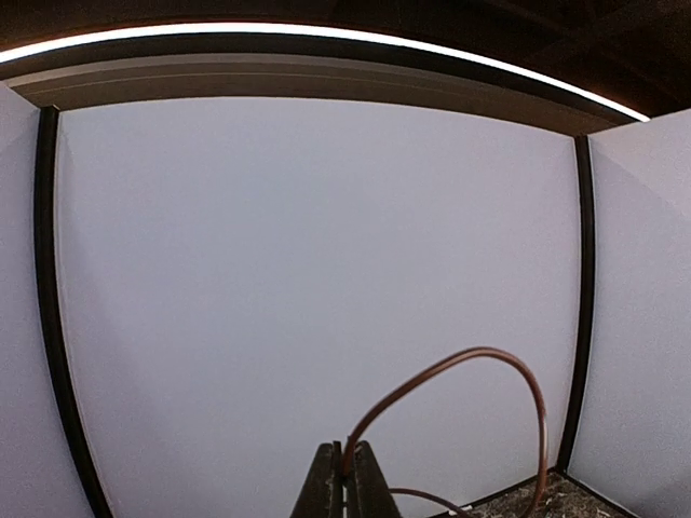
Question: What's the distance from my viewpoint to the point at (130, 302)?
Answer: About 56.3 centimeters.

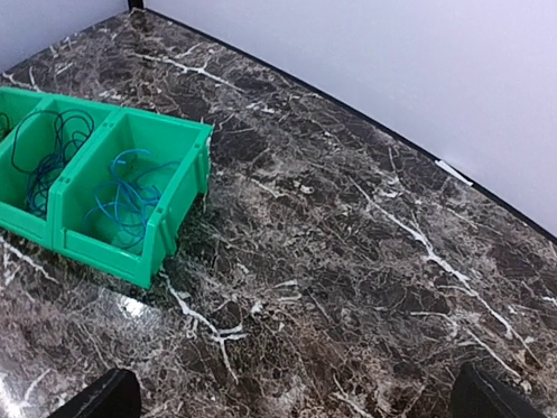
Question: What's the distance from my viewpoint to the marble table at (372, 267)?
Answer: About 40.7 centimeters.

